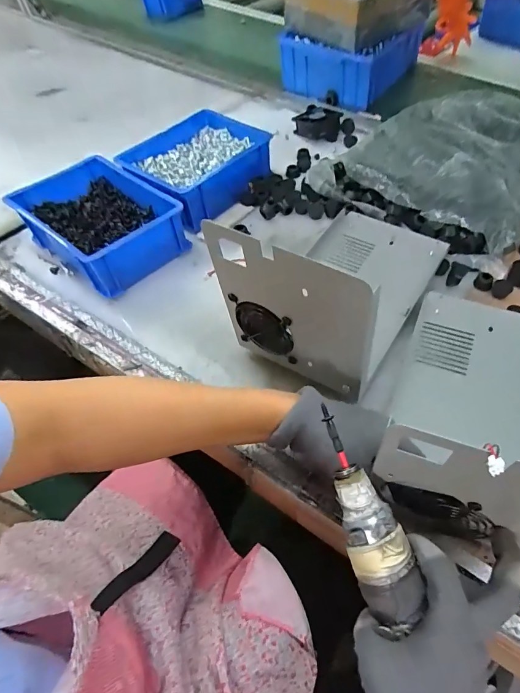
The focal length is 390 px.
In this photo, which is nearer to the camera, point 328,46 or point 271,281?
point 271,281

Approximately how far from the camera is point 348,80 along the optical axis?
0.829 meters

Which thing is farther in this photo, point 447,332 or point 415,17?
point 415,17

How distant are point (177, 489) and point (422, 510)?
339 millimetres

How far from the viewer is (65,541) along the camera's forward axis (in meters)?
0.455

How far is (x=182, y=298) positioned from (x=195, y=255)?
78 mm

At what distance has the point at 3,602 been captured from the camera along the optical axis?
0.205 m

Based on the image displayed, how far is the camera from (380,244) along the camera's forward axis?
542 millimetres

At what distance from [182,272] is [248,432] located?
0.325m

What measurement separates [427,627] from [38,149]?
0.923 meters

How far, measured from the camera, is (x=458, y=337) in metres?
0.423

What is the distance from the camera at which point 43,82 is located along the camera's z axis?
1.034 m

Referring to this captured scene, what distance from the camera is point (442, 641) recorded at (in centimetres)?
20.6

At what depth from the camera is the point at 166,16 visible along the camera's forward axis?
4.328 ft

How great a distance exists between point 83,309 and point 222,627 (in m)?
0.410

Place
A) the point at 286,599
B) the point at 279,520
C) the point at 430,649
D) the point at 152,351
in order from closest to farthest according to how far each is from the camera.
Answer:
the point at 430,649 → the point at 286,599 → the point at 152,351 → the point at 279,520

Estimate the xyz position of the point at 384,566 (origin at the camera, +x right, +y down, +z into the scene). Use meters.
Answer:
(0.083, 0.147, 0.233)

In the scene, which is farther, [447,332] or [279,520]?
[279,520]

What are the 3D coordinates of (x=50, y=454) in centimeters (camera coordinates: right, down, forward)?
(-15.5, 8.6, 31.7)

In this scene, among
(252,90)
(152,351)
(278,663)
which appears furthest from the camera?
(252,90)

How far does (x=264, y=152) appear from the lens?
26.43 inches

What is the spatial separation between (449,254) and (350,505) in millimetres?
410

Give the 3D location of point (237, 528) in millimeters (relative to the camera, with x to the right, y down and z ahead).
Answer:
(-37, 333, 683)
